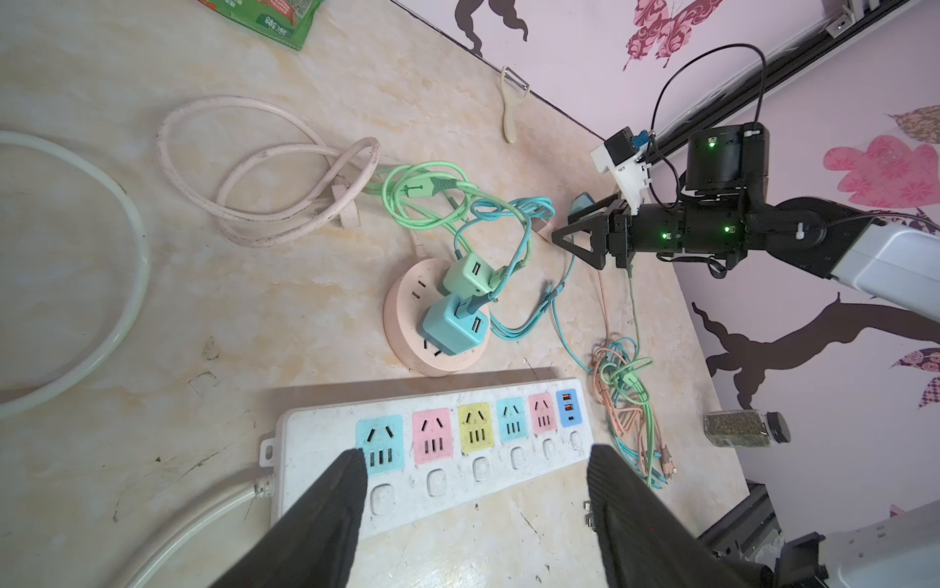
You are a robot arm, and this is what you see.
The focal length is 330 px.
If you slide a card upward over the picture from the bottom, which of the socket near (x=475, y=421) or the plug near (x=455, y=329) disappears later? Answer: the plug
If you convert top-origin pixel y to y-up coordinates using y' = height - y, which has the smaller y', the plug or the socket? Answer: the socket
